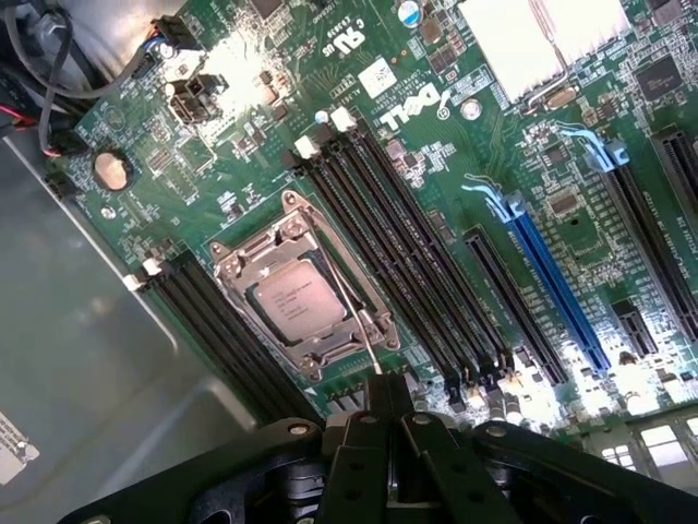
The depth of the thin locking lever at column 351, row 310 is 221 millimeters.
Of the two, the green motherboard at column 436, row 165 and pixel column 97, row 381, the one nearest the camera is the green motherboard at column 436, row 165.
Pixel column 26, row 93 and the green motherboard at column 436, row 165 are 240 millimeters apart.
The depth at the cpu cover at column 236, row 262 is 231 millimeters.
Judging by eye, pixel column 591, row 285 is 194 millimeters from the camera.
Of pixel column 446, row 129 and pixel column 26, row 93, the camera is farther from pixel column 26, row 93.
